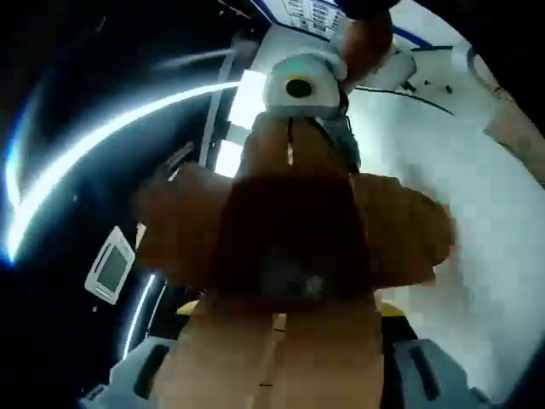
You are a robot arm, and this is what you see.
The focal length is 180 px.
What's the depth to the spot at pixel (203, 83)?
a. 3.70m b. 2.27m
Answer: b. 2.27m
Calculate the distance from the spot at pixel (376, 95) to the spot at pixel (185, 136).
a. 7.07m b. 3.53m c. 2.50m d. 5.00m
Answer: b. 3.53m
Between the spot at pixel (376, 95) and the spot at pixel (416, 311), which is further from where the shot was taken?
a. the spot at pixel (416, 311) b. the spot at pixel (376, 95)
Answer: b. the spot at pixel (376, 95)
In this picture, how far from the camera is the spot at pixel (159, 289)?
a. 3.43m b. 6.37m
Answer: a. 3.43m
